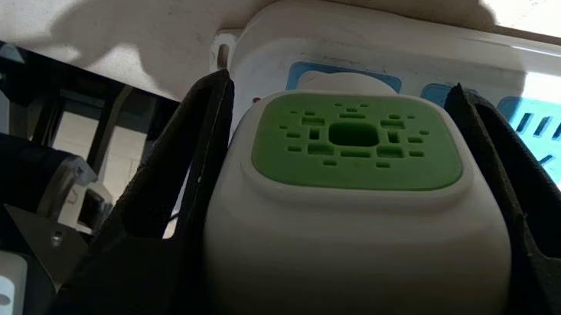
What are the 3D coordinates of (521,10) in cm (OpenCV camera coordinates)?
(8.3, -5.1, 16.6)

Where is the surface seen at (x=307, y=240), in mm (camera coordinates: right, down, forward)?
(4, 12, 75)

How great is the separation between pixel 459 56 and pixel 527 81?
0.079 ft

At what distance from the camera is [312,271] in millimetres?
75

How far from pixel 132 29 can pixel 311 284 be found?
0.459 ft

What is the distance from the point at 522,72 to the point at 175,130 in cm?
11.2

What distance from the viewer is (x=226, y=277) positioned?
0.078 meters

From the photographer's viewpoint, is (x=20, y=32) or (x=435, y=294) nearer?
(x=435, y=294)

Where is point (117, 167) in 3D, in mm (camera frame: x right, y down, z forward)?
(-317, 19, 992)

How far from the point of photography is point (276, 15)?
15.9cm

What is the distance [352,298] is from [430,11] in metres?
0.125

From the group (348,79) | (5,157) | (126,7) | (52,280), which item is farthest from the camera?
(5,157)

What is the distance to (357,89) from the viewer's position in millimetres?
119

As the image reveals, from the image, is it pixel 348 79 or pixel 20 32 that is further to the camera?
pixel 20 32

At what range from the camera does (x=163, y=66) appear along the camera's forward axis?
195 mm

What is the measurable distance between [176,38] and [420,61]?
0.294 feet

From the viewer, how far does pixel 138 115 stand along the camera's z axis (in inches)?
36.17

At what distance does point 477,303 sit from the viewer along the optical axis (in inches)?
3.00

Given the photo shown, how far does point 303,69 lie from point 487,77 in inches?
2.28

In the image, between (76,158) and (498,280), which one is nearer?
(498,280)

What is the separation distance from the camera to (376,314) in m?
0.076

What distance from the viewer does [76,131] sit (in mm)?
807

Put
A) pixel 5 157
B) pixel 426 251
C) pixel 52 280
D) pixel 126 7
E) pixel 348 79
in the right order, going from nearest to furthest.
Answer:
pixel 426 251, pixel 348 79, pixel 126 7, pixel 52 280, pixel 5 157
